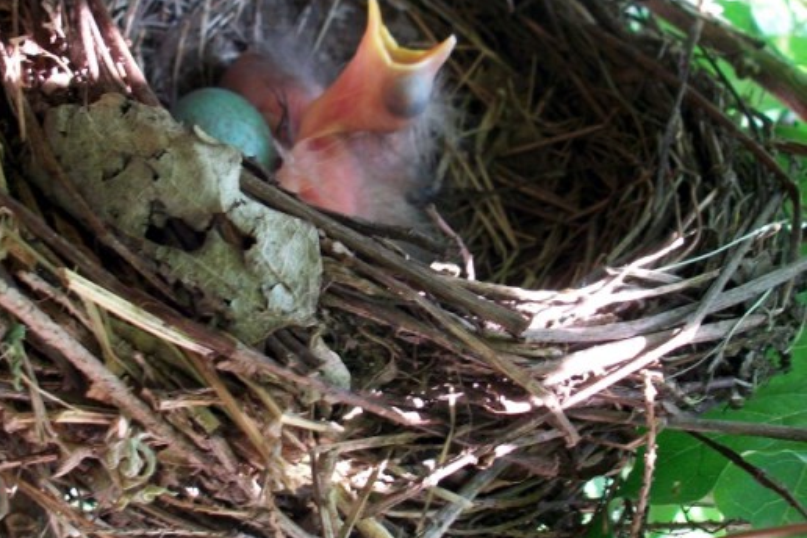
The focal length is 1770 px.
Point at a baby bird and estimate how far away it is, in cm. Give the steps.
Position in the image: (349, 124)
Edge pixels: (227, 71), (424, 158)
Apparent span = sqrt((424 - 227)**2 + (158 - 71)**2) = 215 px
True span ~ 6.0 cm
Distance = focal length * true span / apparent span = 1770 * 6.0 / 215 = 49.4 cm
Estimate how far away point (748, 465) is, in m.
0.369
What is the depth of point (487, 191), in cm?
48.7
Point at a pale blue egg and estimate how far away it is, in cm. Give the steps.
Position in the image: (229, 122)
Edge pixels: (185, 94), (276, 154)
Apparent span = sqrt((276 - 185)**2 + (154 - 94)**2) = 109 px
True span ~ 2.8 cm
Distance = focal length * true span / apparent span = 1770 * 2.8 / 109 = 45.5 cm
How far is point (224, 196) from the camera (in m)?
0.350
